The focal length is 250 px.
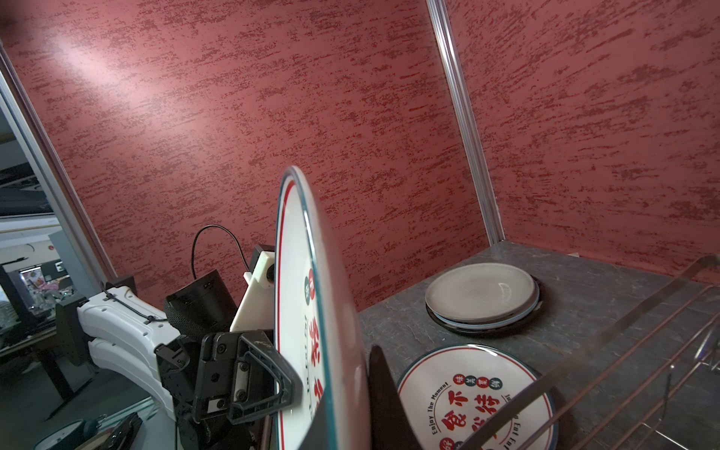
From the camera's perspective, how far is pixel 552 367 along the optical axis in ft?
1.169

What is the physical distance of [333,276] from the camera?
0.071 m

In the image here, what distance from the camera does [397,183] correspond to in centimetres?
74.9

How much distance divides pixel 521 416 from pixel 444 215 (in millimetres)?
548

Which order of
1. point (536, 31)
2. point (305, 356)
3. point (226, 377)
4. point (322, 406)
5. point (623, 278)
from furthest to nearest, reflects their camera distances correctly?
point (536, 31), point (623, 278), point (226, 377), point (305, 356), point (322, 406)

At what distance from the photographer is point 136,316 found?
1.245ft

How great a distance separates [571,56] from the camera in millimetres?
471

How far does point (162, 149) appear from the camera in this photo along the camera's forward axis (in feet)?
1.994

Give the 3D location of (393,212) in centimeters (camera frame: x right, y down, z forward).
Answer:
(11.3, -1.8, 75.3)

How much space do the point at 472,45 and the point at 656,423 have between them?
2.460 ft

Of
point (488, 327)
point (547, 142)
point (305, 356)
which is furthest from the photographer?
point (547, 142)

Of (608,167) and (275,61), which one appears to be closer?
(608,167)

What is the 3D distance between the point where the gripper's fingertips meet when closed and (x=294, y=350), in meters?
0.119

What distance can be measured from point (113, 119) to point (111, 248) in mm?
281

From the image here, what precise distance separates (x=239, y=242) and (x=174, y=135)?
0.284 metres

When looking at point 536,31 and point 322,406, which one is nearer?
point 322,406

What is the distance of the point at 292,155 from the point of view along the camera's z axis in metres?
0.676

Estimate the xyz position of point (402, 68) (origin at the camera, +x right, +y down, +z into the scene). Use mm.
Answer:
(134, -404, 726)

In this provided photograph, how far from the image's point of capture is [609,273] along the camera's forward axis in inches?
19.02

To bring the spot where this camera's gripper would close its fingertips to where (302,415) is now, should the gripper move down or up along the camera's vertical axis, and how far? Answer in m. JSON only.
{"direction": "down", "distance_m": 0.077}

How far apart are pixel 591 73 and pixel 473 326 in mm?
472

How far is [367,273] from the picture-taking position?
74.8 cm

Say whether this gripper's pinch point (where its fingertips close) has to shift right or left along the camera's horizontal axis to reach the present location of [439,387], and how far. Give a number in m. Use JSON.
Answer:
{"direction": "right", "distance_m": 0.128}

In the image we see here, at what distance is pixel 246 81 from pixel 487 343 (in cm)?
75.5

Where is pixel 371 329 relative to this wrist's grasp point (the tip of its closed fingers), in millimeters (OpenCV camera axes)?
(38, 195, 502)

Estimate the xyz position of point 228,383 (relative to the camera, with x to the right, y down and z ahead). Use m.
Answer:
(-0.113, 0.138, 0.225)

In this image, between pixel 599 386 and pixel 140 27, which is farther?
pixel 140 27
